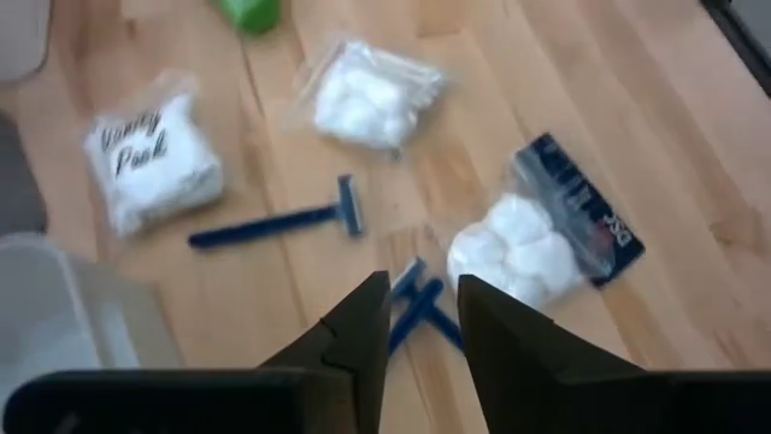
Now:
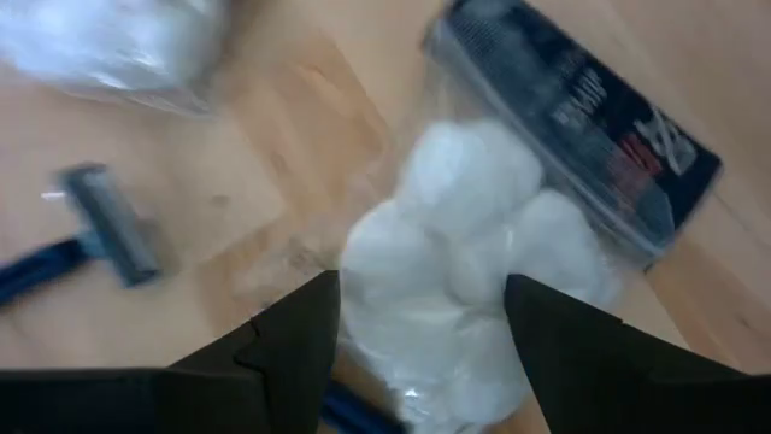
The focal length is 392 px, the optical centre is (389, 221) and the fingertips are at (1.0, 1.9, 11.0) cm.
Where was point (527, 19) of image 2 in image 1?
[561, 157]
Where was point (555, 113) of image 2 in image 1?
[565, 201]
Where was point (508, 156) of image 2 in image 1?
[540, 215]
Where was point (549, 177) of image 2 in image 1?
[557, 227]
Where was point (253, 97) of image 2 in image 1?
[421, 163]
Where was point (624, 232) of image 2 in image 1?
[591, 263]
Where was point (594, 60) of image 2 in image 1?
[589, 183]
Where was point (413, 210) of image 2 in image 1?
[490, 229]
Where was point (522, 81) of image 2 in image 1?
[553, 184]
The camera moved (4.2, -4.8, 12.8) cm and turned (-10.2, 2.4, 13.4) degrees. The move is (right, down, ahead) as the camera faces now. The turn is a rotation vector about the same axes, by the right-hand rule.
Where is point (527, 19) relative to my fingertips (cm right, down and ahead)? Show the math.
Match in image 1: (561, 157)
Lens distortion: small, but the point shifts too little to triangulate reliably
Estimated depth ≈ 11.4 cm
Right of the camera = (x - centre x) * depth / focal length = (527 - 389) * 11.4 / 392 = 4.0 cm
Down from the camera = (y - centre y) * depth / focal length = (19 - 221) * 11.4 / 392 = -5.9 cm
From the fingertips = (right, down, depth) - fingertips = (4.0, -5.9, 11.4) - (1.0, 1.9, 11.0) = (3.0, -7.8, 0.4) cm
Between the fingers? no
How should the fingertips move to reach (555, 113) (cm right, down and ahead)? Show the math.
Match in image 1: (565, 201)
Lens distortion: small, but the point shifts too little to triangulate reliably
Estimated depth ≈ 11.3 cm
Right of the camera = (x - centre x) * depth / focal length = (555 - 389) * 11.3 / 392 = 4.8 cm
Down from the camera = (y - centre y) * depth / focal length = (113 - 221) * 11.3 / 392 = -3.1 cm
From the fingertips = (right, down, depth) - fingertips = (4.8, -3.1, 11.3) - (1.0, 1.9, 11.0) = (3.8, -5.0, 0.3) cm
Between the fingers? no
